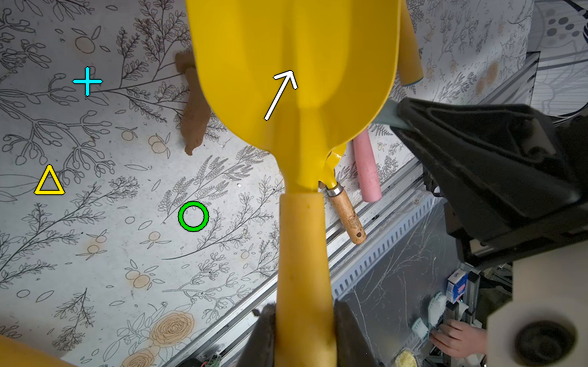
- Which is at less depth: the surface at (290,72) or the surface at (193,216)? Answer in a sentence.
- For the surface at (290,72) versus the surface at (193,216), closer to the camera is the surface at (290,72).
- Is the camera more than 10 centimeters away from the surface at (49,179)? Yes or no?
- yes
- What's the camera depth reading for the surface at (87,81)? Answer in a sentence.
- The surface at (87,81) lies at roughly 15.3 centimeters from the camera.
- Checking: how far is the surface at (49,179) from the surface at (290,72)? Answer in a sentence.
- Taking depth into account, the surface at (49,179) and the surface at (290,72) are 18.2 centimeters apart.
